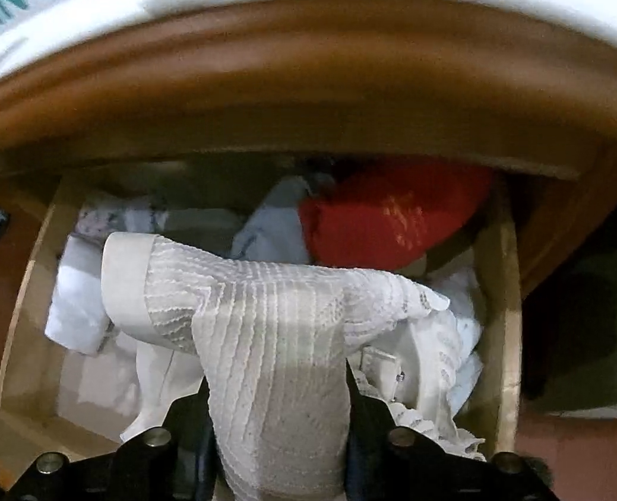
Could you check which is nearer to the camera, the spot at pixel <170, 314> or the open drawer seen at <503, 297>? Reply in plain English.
the spot at pixel <170, 314>
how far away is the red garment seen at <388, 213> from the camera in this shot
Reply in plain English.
Approximately 203 mm.
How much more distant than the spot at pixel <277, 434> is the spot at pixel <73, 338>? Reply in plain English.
About 169 mm further away.
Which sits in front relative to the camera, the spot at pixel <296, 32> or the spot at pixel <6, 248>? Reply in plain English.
I'd say the spot at pixel <296, 32>.
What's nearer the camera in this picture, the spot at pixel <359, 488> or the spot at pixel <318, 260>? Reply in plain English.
The nearer one is the spot at pixel <359, 488>.
